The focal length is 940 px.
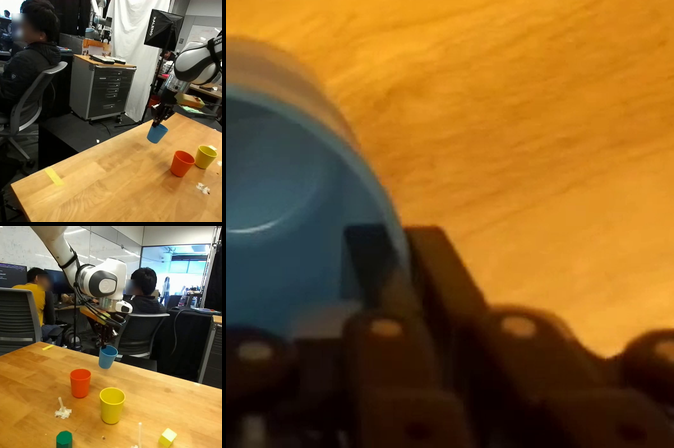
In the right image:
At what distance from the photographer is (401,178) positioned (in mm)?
315

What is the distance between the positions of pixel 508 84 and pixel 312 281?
11.9cm

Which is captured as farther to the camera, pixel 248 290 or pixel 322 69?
pixel 322 69

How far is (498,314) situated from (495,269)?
205mm

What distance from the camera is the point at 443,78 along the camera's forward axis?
306 millimetres

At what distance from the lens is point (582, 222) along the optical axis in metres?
0.348

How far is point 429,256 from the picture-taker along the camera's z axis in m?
0.160

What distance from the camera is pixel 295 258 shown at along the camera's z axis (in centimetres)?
23.5

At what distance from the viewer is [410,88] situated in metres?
0.303

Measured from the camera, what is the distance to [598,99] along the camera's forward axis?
329 mm

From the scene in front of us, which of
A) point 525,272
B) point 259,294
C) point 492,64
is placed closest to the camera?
point 259,294

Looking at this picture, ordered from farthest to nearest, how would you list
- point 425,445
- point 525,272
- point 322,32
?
point 525,272
point 322,32
point 425,445

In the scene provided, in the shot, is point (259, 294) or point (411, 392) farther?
point (259, 294)

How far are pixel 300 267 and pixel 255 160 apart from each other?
0.104 ft

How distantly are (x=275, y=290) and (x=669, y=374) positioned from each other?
0.120 m

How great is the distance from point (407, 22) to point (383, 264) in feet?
0.509

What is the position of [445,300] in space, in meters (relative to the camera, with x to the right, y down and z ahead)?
(-0.001, 0.012, 0.147)

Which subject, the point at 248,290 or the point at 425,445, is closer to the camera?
the point at 425,445

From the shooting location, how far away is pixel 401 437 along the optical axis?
9.9cm

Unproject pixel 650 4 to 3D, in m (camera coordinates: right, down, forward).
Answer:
(0.062, -0.071, 0.321)

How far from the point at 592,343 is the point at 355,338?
25.7 centimetres

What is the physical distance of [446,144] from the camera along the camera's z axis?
31.6cm

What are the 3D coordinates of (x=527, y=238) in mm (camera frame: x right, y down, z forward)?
(26, 5, 343)
